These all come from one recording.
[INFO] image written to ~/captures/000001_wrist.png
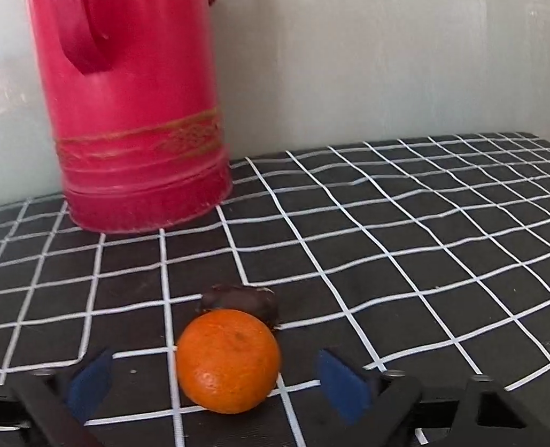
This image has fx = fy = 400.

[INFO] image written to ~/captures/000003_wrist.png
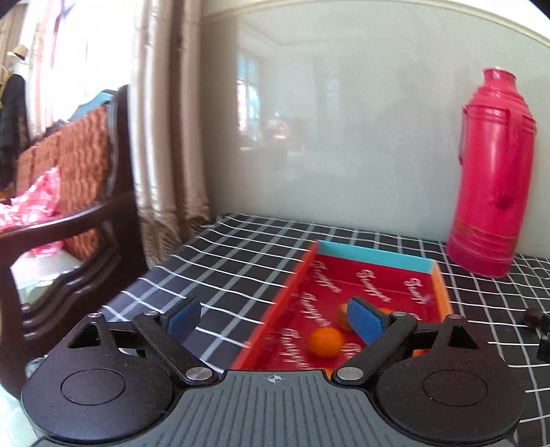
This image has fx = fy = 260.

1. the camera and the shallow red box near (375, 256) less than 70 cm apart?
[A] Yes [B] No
A
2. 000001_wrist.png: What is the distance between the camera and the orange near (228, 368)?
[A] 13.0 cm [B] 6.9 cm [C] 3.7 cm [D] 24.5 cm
A
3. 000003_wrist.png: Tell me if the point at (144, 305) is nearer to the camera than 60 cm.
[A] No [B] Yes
B
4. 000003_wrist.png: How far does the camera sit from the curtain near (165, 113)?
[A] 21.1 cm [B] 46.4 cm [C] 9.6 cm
B
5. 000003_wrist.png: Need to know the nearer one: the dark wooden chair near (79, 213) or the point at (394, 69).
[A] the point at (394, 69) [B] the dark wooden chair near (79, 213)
A
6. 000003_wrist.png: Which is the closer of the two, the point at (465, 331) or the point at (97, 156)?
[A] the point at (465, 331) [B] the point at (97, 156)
A
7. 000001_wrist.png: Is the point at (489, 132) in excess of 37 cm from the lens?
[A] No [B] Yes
B
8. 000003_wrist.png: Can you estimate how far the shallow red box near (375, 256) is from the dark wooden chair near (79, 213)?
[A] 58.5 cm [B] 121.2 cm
A
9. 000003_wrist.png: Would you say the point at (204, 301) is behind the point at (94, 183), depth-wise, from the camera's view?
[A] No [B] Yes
A
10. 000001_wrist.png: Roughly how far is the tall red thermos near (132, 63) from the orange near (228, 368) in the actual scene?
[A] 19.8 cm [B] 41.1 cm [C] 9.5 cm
A
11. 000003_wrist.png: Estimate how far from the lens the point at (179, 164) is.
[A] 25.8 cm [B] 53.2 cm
B
